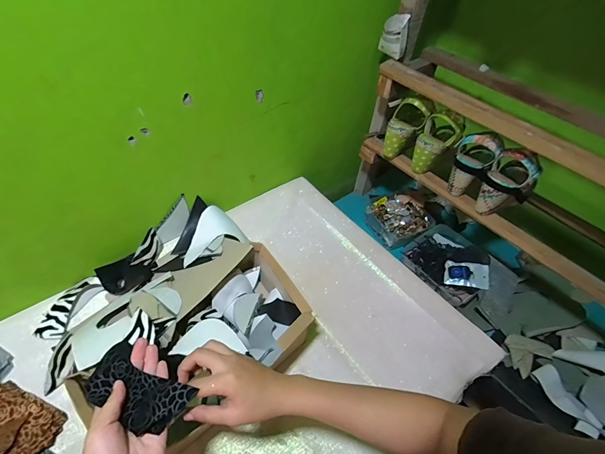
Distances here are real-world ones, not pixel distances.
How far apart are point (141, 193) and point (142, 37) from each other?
27.0cm

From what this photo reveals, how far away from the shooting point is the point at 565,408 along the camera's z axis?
64.7cm

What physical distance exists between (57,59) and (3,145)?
5.28 inches

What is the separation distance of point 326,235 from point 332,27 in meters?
0.443

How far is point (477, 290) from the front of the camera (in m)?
0.764

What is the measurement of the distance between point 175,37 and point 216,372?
0.476 meters

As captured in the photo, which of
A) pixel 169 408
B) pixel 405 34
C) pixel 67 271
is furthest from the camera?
pixel 405 34

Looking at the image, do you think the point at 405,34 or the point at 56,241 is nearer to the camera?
the point at 56,241

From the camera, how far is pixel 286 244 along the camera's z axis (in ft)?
2.453

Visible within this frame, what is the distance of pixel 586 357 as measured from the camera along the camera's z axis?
26.72 inches

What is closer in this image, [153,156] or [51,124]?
[51,124]

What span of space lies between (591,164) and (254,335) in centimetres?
61.1

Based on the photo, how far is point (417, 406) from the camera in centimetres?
37.0

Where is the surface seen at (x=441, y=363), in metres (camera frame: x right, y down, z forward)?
(0.254, 0.249, 0.589)

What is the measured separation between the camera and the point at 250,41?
56.6cm

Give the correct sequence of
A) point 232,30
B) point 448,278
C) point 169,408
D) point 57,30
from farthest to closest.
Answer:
point 448,278, point 232,30, point 57,30, point 169,408

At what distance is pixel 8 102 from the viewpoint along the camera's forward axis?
40.6 cm

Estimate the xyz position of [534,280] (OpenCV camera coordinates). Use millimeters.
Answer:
(570, 131, 790)

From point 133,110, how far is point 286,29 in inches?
12.27

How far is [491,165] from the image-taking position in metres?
0.667

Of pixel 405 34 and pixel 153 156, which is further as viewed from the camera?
pixel 405 34

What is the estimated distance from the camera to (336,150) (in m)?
0.979

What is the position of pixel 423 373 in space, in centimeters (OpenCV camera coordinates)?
(21.8, 26.6, 58.3)
